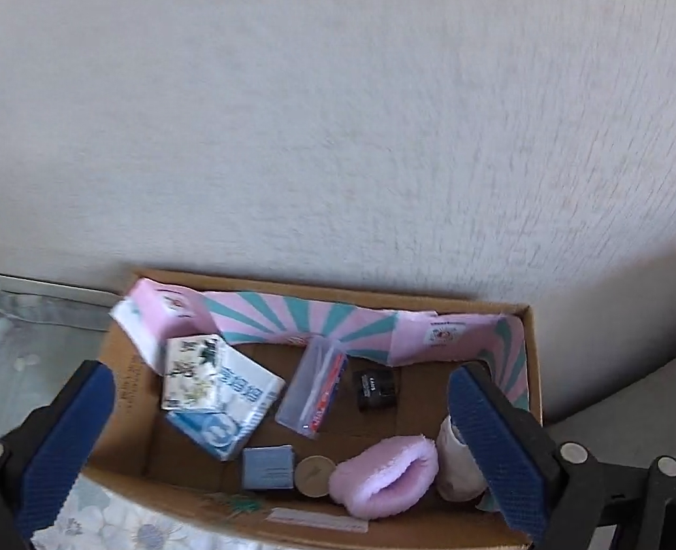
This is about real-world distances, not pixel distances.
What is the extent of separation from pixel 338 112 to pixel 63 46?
0.475ft

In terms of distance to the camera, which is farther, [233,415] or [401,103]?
[233,415]

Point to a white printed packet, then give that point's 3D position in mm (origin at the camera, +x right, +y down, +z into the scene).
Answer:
(191, 373), at (-116, 82, 305)

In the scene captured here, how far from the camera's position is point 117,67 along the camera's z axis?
155mm

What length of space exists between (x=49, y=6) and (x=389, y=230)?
23.1 cm

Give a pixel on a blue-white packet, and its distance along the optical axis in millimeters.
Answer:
[239, 412], 309 millimeters

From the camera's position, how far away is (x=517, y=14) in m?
0.13

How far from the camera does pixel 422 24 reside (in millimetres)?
137

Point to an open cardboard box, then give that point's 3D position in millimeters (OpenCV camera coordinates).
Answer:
(409, 533), at (55, 173, 228)

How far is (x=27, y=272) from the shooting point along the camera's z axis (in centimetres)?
36.7

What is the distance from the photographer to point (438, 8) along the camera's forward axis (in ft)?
0.42

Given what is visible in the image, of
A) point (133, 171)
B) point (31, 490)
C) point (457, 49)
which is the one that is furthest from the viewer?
point (133, 171)

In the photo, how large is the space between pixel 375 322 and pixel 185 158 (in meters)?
0.18

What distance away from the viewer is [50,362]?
1.207 ft

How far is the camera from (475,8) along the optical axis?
12.7cm

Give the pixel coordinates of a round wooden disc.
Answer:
(314, 475)

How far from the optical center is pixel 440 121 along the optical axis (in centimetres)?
17.8

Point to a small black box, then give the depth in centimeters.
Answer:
(376, 390), 33.2 centimeters

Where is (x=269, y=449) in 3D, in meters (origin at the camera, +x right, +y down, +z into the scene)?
(-0.050, 0.140, 0.297)

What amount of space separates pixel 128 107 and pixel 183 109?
1.26 inches

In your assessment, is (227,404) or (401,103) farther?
(227,404)

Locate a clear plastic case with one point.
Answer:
[317, 386]

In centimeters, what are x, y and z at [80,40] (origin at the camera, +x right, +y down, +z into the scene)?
(-12.1, -11.3, 14.0)
